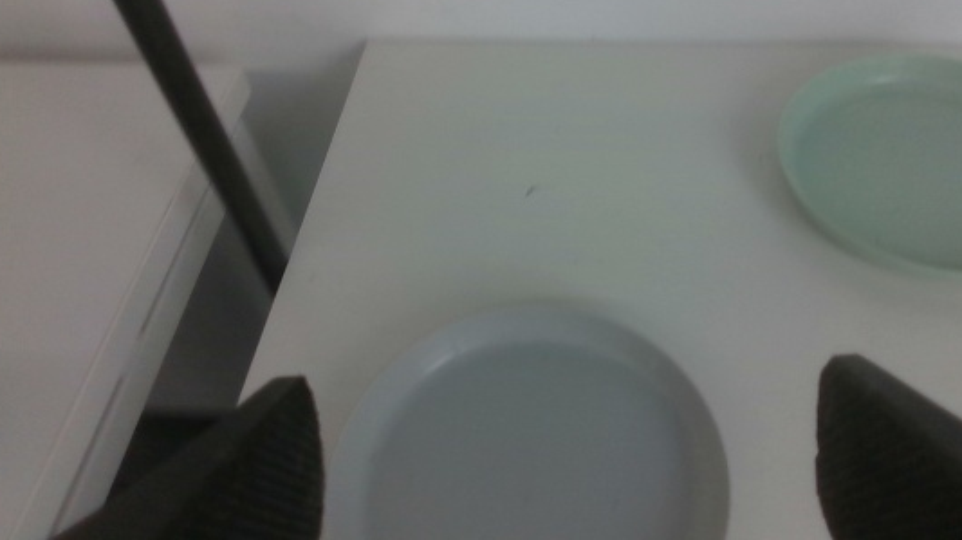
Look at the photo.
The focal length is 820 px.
**Given the gripper's current pointing direction, how far ahead of the fingertips is the thin dark pole, in m?**
0.306 m

**How far apart are the jaw tips and the grey bowl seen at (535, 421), in m?**
0.314 m

**Is the thin dark pole left or right of the gripper, and by how much, in m?**
left: 0.193 m

